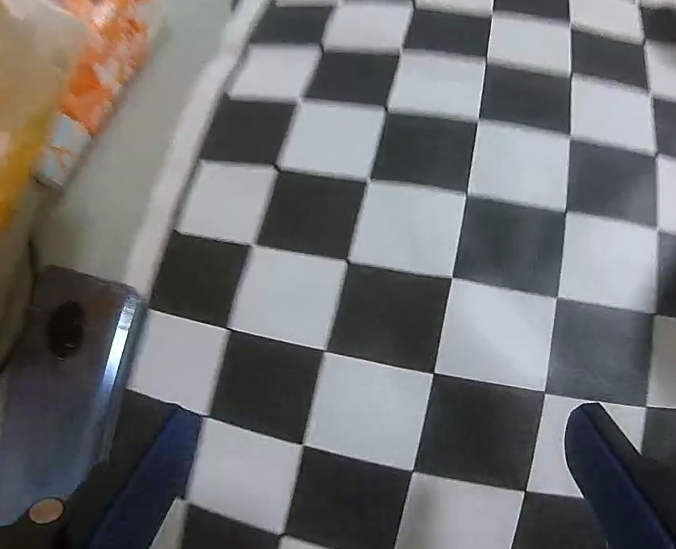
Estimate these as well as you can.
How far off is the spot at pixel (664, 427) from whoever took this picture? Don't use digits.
fifteen centimetres
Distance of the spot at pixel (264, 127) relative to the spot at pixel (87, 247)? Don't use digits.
eleven centimetres
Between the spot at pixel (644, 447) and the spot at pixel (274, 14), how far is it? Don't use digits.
twenty-eight centimetres
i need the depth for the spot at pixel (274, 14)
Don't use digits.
twenty-six centimetres
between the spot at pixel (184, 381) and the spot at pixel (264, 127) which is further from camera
the spot at pixel (264, 127)
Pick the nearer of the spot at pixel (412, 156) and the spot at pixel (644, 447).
the spot at pixel (644, 447)
